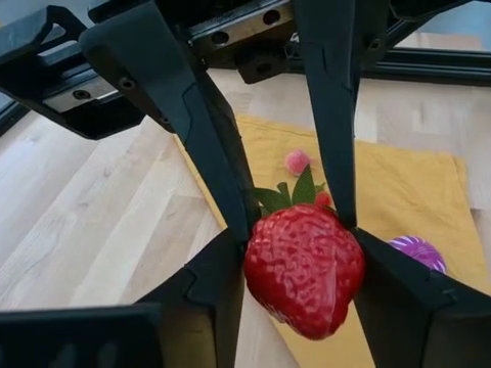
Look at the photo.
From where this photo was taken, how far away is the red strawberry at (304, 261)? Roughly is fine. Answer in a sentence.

I'd estimate 8 centimetres.

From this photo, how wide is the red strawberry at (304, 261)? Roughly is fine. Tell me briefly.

3 centimetres or so.

